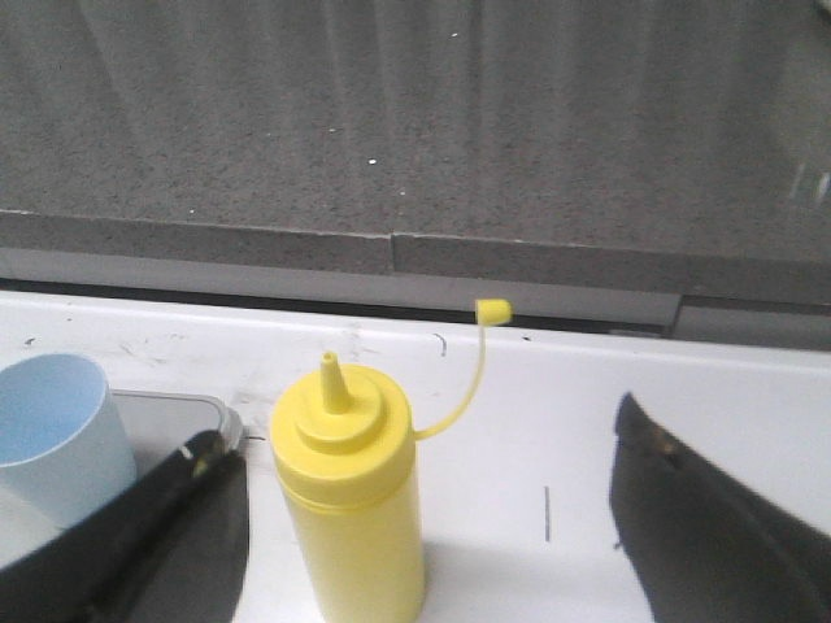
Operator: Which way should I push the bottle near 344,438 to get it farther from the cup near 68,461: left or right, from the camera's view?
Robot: Right.
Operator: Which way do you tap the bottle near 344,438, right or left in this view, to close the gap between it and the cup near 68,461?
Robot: Left.
